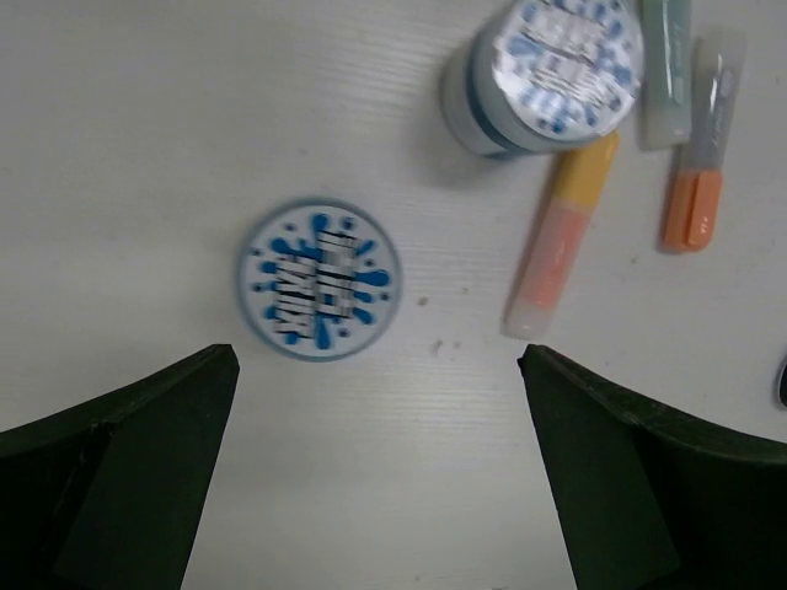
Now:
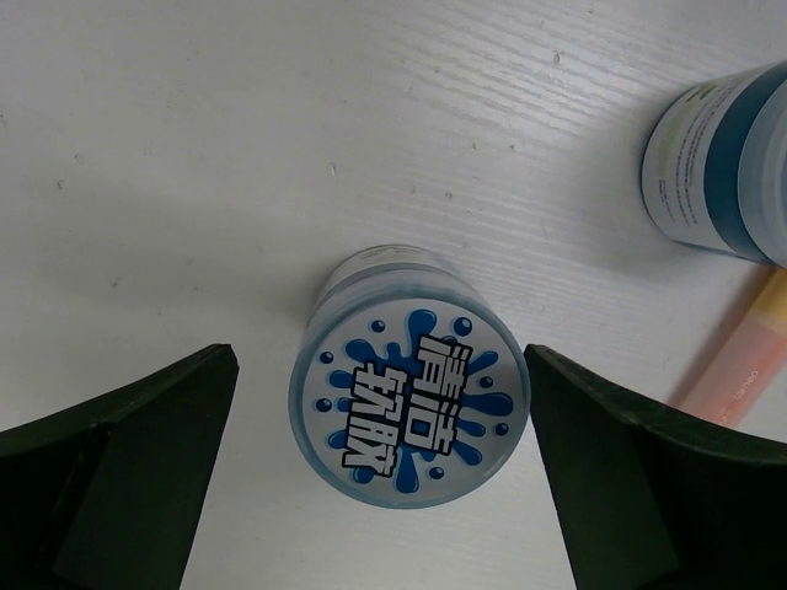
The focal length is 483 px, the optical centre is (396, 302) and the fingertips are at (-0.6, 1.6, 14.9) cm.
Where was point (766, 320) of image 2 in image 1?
[563, 202]
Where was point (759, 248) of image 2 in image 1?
[527, 149]
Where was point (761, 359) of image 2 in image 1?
[566, 233]
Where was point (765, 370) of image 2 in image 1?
[572, 240]
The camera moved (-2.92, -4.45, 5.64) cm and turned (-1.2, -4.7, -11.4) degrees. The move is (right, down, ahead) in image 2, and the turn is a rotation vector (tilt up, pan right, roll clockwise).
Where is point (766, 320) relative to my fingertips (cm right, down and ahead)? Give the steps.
Same point in image 1: (563, 202)
Lens distortion: small
With the camera's turn undone = (563, 202) rotated by (1.2, 4.7, 11.4) degrees = (628, 228)
Disparity in x = 628 - 766 = -138 px
Pixels from centre = 628 - 396 = 232 px
Depth = (focal length · move right - pixels from centre · move ahead) / disparity = (483 · (-2.92) - 232 · 5.64) / (-138) = (-1410.36 - 1308.48) / (-138) = -2718.84 / (-138) = 19.7 cm
Right of the camera ≈ 15.3 cm
Down from the camera ≈ 0.8 cm
Offset = (right, down, depth) - fingertips = (15.3, 0.8, 19.7) - (-0.6, 1.6, 14.9) = (15.9, -0.8, 4.8) cm
Would the fingertips close on that exact spot? no
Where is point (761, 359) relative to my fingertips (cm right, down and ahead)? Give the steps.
Same point in image 1: (566, 233)
Lens distortion: small
With the camera's turn undone = (566, 233) rotated by (1.2, 4.7, 11.4) degrees = (624, 260)
Disparity in x = 624 - 761 = -137 px
Pixels from centre = 624 - 396 = 228 px
Depth = (focal length · move right - pixels from centre · move ahead) / disparity = (483 · (-2.92) - 228 · 5.64) / (-137) = (-1410.36 - 1285.92) / (-137) = -2696.28 / (-137) = 19.7 cm
Right of the camera ≈ 15.1 cm
Down from the camera ≈ 2.4 cm
Offset = (right, down, depth) - fingertips = (15.1, 2.4, 19.7) - (-0.6, 1.6, 14.9) = (15.7, 0.8, 4.8) cm
Would the fingertips close on that exact spot? no
